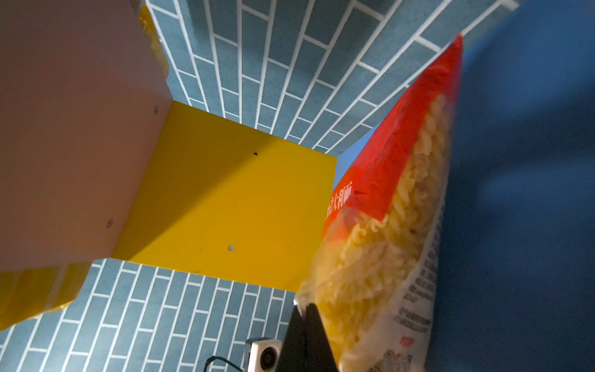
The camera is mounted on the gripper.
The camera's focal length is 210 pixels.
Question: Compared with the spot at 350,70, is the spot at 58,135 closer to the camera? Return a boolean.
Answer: true

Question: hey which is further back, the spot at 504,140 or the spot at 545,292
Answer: the spot at 504,140

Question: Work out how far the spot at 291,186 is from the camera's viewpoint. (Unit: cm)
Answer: 31.3 cm

